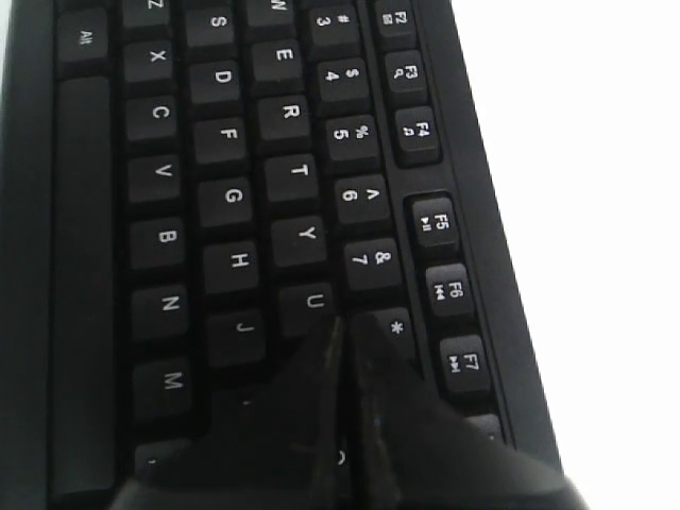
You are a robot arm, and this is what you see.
> Between the point at x=649, y=430 and the point at x=629, y=33, what's closest to the camera? Answer in JSON.
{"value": "point at x=649, y=430"}
> Along the viewing direction, how far away is the point at x=343, y=316 (cm)? Answer in JSON.
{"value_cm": 14.1}
> Is the point at x=668, y=236 less than 7 cm out from the lens? Answer in JSON.
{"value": false}
> In the actual world, the point at x=629, y=33 is how far from the point at x=99, y=166 (cm)? Answer in JSON.
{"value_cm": 17.6}
> Using depth, how far is the point at x=343, y=316 from the point at x=668, y=236 (cm)? Answer in JSON.
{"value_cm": 10.2}
> What depth would a depth sensor at the camera report for the point at x=368, y=199 (cm)? Answer in JSON.
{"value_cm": 14.8}
